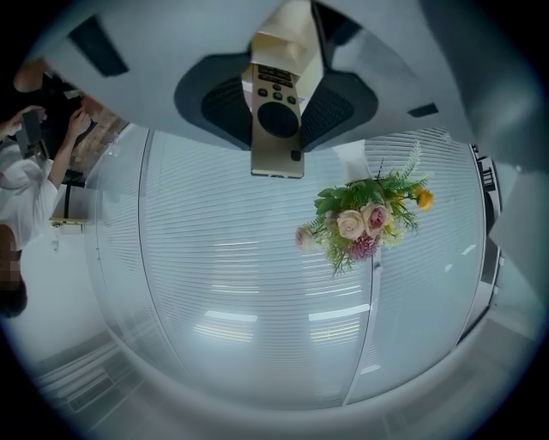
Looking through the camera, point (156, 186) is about 0.515 m away.
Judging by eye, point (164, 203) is 0.498 m from the camera.
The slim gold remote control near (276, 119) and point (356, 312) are 0.605 m apart.
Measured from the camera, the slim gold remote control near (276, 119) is 0.091 m away.
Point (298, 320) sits 0.402 m from the camera.
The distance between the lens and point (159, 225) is 0.497 m.
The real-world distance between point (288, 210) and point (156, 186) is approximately 0.663 m.
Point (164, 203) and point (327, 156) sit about 0.718 m from each other.
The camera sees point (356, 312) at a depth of 0.372 m.
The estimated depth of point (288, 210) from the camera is 0.425 m.
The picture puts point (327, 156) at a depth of 0.411 m.
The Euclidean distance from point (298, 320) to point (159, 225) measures 0.725 m.
